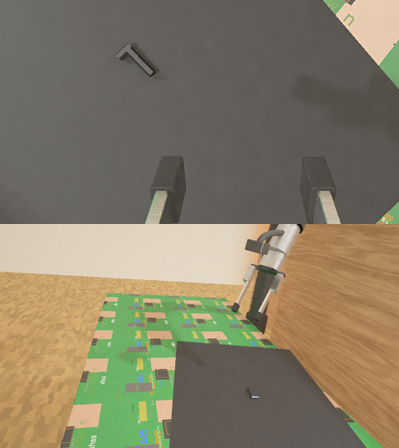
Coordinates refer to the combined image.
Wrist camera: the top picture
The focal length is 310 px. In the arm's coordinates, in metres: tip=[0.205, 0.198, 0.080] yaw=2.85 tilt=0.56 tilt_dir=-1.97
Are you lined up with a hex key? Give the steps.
Hex key: pixel (136, 59)
Spot straight below the gripper: (232, 145)
Gap right in the picture ≈ -0.090 m
Gap up in the picture ≈ 0.081 m
Picture right, in the arm's axes = (cos(yaw), sin(yaw)) = (cos(2.85), sin(2.85)) = (-0.958, 0.287)
Picture up, in the arm's axes = (-sin(yaw), cos(yaw)) = (-0.287, -0.958)
Move = gap right · picture right + gap up · picture up = -0.090 · (-0.958, 0.287) + 0.081 · (-0.287, -0.958) = (0.063, -0.103) m
Goal = tip + move = (0.205, 0.198) + (0.063, -0.103) = (0.268, 0.095) m
Length of the move = √(0.063² + (-0.103)²) = 0.121 m
Lined up (within 0.02 m)? 0.121 ≥ 0.02, so no
